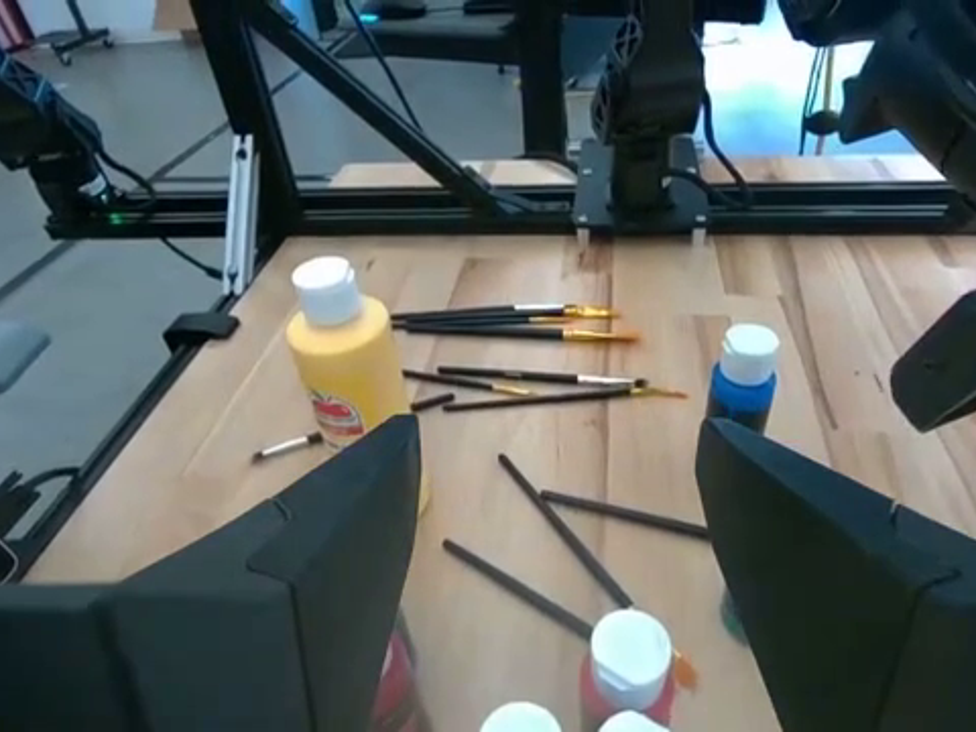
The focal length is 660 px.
### If the yellow bottle near <338, 328> were mistakenly moved to exactly where the blue bottle near <745, 379> is, would it shift to the left or right?
right

### To shrink the gap between the blue bottle near <745, 379> and the yellow bottle near <338, 328>, which way in the picture should the blue bottle near <745, 379> be slid, right or left?
left

### Pulling the white cap near <324, 283> to centre it in the picture: is the leading edge its left or right side?
right

### Which side of the frame, right or left, is free of the white cap near <324, 283>?
right

